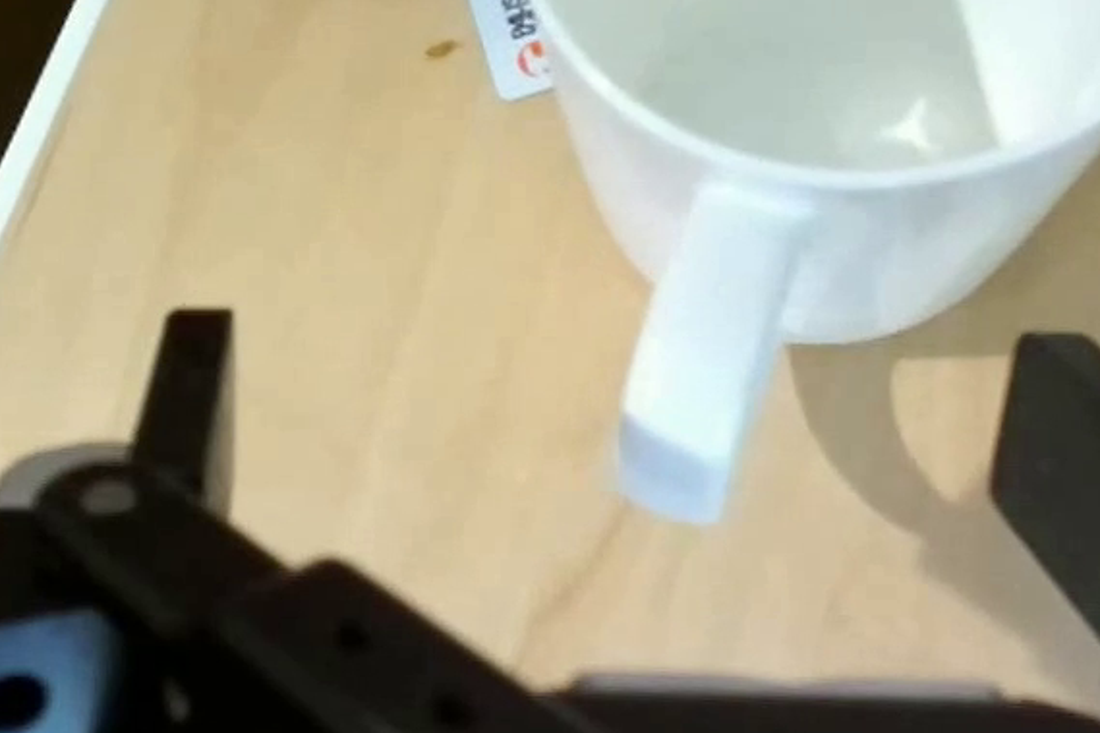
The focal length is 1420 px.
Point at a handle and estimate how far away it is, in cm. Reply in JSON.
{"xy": [702, 368], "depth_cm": 17.3}
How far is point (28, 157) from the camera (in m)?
0.301
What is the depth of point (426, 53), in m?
0.291
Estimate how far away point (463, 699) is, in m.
0.085
